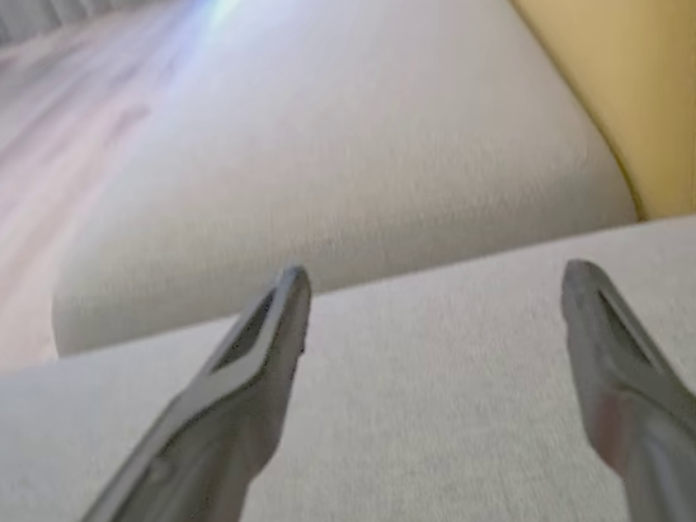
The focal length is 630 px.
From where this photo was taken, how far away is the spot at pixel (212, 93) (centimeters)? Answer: approx. 83.5 cm
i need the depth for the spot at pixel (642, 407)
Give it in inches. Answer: approx. 3.0 in
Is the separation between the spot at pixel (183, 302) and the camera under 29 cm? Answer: no
